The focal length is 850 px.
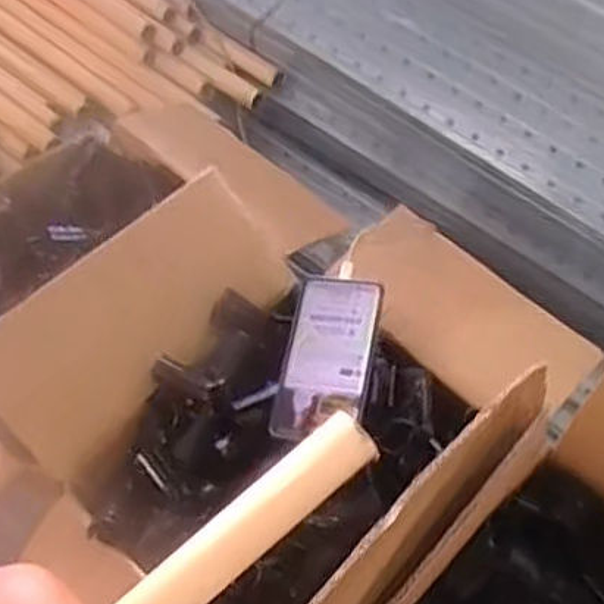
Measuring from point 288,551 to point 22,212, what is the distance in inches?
18.18

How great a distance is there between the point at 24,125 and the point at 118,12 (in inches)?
7.75

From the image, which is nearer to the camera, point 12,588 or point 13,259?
point 12,588

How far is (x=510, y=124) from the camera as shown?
1006 millimetres

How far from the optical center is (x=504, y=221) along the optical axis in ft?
3.391

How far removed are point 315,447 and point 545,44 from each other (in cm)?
82.3

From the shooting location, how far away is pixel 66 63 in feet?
3.883

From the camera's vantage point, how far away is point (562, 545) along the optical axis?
2.303ft

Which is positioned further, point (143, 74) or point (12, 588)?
point (143, 74)

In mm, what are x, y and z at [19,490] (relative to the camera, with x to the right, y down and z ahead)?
(-247, 167, 745)

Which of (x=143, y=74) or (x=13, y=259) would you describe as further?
(x=143, y=74)

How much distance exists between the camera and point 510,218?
102.4 cm

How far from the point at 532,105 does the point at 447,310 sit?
0.345 meters

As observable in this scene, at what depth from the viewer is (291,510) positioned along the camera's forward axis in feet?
1.277

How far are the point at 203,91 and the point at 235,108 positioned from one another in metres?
0.046

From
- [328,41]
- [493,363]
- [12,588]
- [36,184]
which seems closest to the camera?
[12,588]

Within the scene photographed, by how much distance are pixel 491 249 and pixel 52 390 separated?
1.867 ft

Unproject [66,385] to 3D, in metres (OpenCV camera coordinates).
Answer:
(-0.216, 0.080, 0.793)

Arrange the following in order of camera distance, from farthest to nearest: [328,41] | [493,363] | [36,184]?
[328,41], [36,184], [493,363]

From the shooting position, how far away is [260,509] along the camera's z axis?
385 mm

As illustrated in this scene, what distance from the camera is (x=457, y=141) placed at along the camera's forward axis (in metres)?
1.009

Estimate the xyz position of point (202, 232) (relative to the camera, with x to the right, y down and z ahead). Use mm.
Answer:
(-93, -63, 822)

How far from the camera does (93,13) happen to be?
46.87 inches
